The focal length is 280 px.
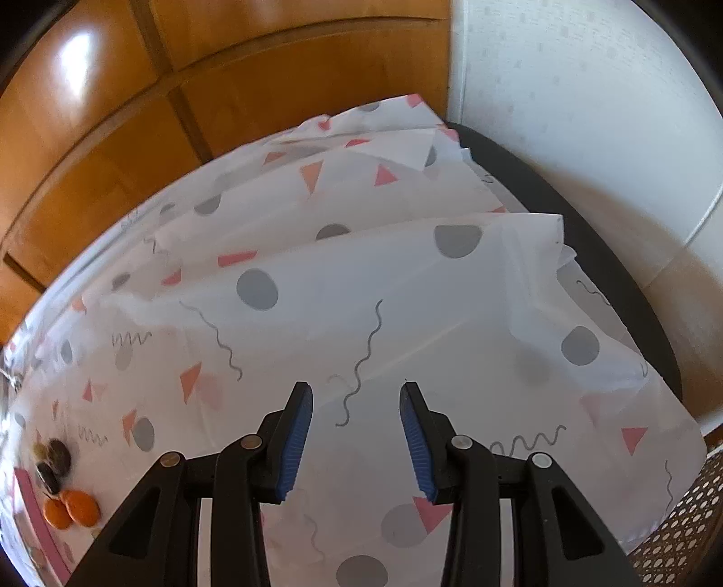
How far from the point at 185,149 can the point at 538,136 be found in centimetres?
44.8

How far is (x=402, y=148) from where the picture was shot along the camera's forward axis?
0.770 ft

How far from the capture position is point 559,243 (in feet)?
0.563

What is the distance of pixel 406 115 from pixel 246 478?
314 millimetres

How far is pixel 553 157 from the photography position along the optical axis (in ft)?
0.790

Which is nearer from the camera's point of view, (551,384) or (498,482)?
(498,482)

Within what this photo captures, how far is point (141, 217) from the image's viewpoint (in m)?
0.270

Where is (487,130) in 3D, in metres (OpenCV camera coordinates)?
(0.201, -0.281, 0.318)

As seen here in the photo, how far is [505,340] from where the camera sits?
0.559 feet

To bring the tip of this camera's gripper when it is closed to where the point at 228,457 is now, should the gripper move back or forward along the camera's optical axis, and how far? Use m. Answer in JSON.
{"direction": "back", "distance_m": 0.063}

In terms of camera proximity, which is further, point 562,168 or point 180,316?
point 562,168

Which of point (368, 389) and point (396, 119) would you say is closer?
point (368, 389)

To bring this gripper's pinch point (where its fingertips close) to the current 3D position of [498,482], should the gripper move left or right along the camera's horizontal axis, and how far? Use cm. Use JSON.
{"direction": "right", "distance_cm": 3.6}

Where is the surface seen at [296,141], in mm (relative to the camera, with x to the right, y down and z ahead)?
(-68, -201, 271)

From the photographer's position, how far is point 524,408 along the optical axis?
150 millimetres

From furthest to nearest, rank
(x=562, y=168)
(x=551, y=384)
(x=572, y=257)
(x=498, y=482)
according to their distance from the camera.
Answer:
(x=562, y=168) → (x=572, y=257) → (x=551, y=384) → (x=498, y=482)

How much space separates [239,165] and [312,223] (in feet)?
0.515

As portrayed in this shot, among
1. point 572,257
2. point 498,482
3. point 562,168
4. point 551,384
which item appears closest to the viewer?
point 498,482

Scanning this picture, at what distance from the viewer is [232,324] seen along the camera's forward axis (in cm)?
19.5

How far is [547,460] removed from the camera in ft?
0.198

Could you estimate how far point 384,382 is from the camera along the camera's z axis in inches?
6.65

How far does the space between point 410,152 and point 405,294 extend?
0.159 meters

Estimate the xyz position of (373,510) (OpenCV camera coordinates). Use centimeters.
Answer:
(1.1, 11.6, 13.6)

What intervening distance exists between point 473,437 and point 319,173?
0.251 metres

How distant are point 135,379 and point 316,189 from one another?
245mm

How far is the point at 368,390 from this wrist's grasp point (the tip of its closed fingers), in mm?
41

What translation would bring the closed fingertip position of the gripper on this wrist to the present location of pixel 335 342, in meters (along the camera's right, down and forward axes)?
(-0.014, -0.018, 0.054)
